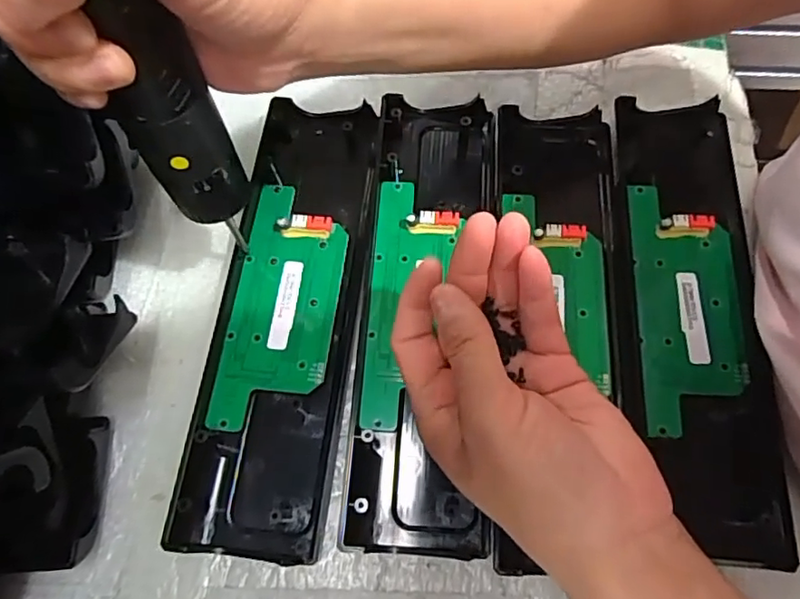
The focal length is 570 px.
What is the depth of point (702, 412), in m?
0.29
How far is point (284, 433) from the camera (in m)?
0.29
